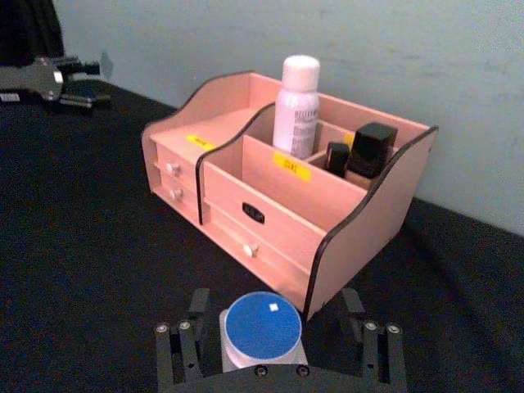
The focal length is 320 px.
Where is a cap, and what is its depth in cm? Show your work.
Pixel: (300, 73)
Endpoints: (282, 73), (318, 73)
Apparent size = 318 - 282 = 36 px
True size ~ 3.4 cm
Depth = focal length * true size / apparent size = 320 * 3.4 / 36 = 30.2 cm
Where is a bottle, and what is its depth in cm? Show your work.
Pixel: (297, 100)
Endpoints: (290, 154), (304, 55)
Apparent size = sqrt((304 - 290)**2 + (154 - 55)**2) = 100 px
True size ~ 9.5 cm
Depth = focal length * true size / apparent size = 320 * 9.5 / 100 = 30.4 cm
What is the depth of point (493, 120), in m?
0.38
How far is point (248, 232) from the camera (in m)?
0.33
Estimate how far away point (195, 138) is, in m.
0.40
